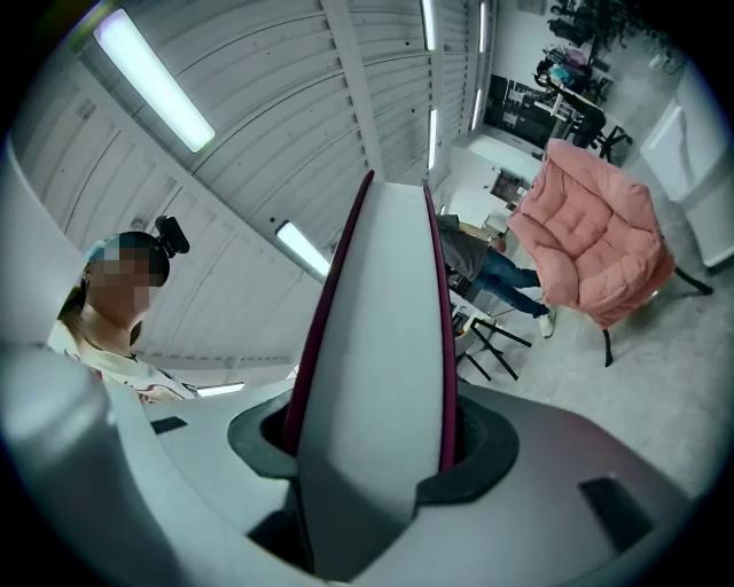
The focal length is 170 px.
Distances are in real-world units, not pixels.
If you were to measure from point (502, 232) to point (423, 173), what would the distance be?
11.868ft

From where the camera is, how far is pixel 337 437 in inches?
2.44

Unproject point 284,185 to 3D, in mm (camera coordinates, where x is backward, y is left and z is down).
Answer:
(-1713, 986, -1213)

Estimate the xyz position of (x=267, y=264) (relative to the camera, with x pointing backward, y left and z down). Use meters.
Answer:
(-2.119, 1.375, -0.336)

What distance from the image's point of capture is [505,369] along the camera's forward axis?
145.4 cm

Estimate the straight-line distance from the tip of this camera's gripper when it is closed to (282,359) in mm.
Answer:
4434

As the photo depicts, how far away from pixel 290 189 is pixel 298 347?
3553 millimetres

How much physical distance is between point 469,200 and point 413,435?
22.929ft

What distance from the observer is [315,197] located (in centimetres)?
215.3

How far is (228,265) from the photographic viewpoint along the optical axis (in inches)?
66.47

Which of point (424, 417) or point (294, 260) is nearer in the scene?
point (424, 417)

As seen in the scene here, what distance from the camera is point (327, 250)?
276.0 cm

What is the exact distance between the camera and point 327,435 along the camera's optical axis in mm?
62

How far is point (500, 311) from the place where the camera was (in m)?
2.56

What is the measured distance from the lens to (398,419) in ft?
0.21

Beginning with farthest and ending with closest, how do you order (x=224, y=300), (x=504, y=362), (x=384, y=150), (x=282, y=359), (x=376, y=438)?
(x=282, y=359), (x=384, y=150), (x=224, y=300), (x=504, y=362), (x=376, y=438)

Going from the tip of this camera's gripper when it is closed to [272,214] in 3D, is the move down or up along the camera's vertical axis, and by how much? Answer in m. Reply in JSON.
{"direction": "up", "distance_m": 0.944}

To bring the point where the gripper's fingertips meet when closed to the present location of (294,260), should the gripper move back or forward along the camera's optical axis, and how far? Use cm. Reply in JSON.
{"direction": "forward", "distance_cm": 223.2}

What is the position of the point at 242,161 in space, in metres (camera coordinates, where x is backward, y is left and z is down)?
(-1.205, 1.225, -1.236)

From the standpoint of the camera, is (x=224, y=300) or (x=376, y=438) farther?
(x=224, y=300)

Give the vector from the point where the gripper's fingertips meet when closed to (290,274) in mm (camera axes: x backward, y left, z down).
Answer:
(-2258, 1136, -264)

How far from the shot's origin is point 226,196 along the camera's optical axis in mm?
1296

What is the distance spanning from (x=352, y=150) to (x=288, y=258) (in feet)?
5.88

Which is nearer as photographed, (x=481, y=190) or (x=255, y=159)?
(x=255, y=159)

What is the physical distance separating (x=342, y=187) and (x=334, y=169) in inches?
13.42

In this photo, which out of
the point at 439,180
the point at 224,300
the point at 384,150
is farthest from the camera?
the point at 439,180

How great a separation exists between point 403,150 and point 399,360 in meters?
3.94
